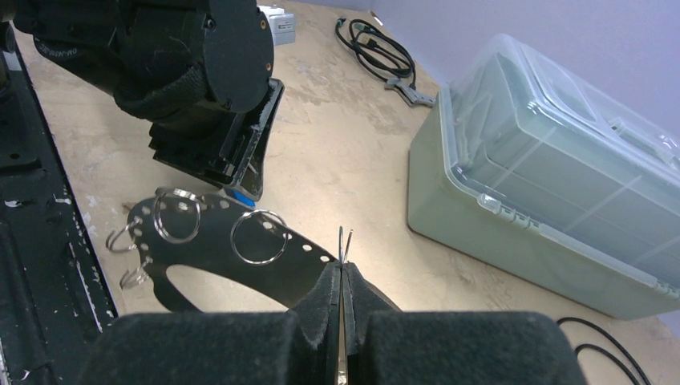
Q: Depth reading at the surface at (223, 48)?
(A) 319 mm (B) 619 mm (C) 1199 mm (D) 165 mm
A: (D) 165 mm
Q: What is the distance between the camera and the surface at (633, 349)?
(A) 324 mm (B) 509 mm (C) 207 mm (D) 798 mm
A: (B) 509 mm
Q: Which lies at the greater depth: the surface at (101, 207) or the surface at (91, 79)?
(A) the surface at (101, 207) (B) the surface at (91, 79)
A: (A) the surface at (101, 207)
